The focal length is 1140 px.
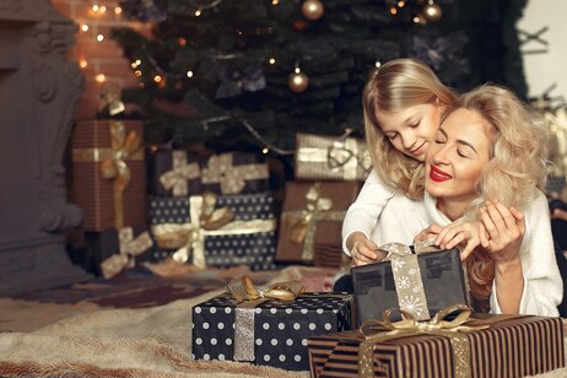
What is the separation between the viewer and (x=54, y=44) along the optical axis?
5.02 m

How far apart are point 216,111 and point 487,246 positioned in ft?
8.65

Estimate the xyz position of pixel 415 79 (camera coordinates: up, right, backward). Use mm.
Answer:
(328, 393, -3383)

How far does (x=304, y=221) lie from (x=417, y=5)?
1240mm

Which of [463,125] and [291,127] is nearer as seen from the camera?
[463,125]

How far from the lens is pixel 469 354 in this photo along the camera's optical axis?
8.71ft

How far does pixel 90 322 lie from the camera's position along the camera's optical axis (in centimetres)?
391

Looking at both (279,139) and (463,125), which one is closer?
(463,125)

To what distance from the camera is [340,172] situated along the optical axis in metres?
5.40

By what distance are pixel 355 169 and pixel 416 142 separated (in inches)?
78.4

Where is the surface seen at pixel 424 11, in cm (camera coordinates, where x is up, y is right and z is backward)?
(89, 70, -567)

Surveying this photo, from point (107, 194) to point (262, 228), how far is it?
2.48ft

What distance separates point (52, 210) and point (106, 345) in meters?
1.79

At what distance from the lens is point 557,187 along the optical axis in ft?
19.6

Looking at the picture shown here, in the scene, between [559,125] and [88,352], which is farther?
[559,125]

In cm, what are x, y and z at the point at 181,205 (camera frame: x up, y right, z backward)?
(-8, -49, -541)

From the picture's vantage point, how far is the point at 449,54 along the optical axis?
5441mm

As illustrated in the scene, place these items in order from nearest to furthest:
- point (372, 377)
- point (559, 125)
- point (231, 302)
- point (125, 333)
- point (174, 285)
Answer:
point (372, 377) → point (231, 302) → point (125, 333) → point (174, 285) → point (559, 125)

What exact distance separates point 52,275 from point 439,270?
8.58 ft

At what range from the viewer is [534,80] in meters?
8.96

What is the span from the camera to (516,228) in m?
2.88

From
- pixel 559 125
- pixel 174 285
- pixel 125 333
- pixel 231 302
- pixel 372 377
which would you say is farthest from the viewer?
pixel 559 125

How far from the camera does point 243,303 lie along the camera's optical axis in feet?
10.1
